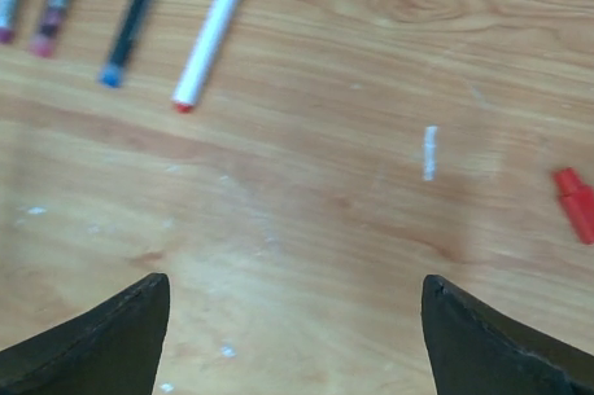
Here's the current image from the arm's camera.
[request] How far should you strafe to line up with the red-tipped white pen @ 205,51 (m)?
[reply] 0.040 m to the left to line up with the red-tipped white pen @ 205,51.
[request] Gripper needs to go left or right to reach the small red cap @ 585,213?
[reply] The answer is right.
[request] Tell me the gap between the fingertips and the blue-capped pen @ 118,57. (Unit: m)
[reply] I estimate 0.180 m.
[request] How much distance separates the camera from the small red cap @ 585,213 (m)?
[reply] Close to 0.217 m.
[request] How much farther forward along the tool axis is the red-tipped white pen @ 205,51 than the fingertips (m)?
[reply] Around 0.147 m forward.
